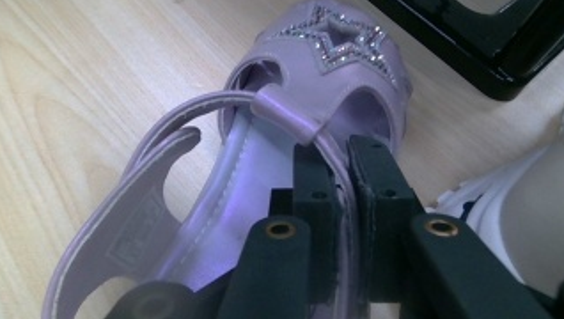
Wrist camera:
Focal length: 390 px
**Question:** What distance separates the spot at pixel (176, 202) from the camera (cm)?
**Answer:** approximately 14.8 cm

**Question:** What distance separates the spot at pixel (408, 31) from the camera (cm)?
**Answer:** approximately 20.2 cm

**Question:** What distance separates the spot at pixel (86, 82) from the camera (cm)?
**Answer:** approximately 17.5 cm

